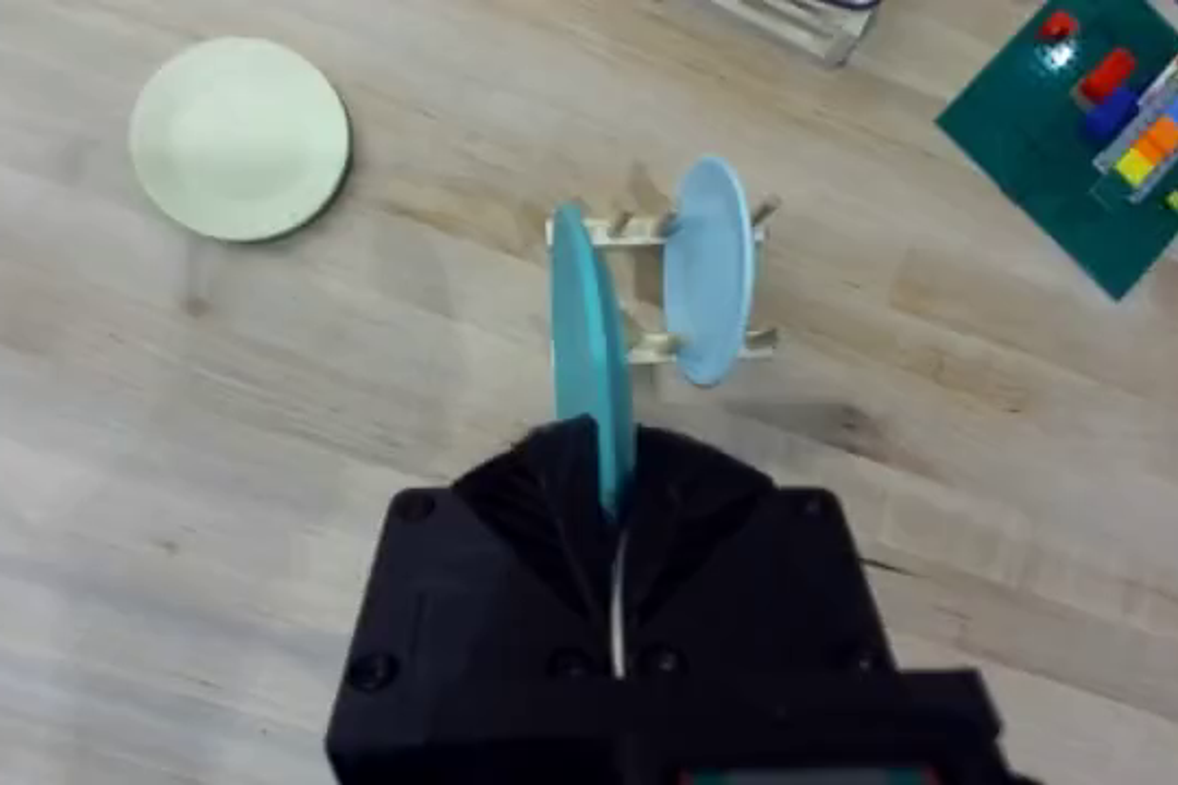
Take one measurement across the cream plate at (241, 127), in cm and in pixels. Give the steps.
Actual size ≈ 11.6 cm
Opposite edges: (131, 139), (350, 139)
Apparent size = 350 − 131 = 219 px
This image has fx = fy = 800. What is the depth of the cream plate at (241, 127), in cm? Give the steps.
Distance from the camera = focal length × actual size ÷ apparent size = 800 × 11.6 ÷ 219 = 42.4 cm
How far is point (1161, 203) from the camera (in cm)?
50.2
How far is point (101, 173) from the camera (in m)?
0.436
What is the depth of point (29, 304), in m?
0.427
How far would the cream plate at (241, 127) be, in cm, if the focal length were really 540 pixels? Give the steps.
Distance from the camera = focal length × actual size ÷ apparent size = 540 × 11.6 ÷ 219 = 28.6 cm
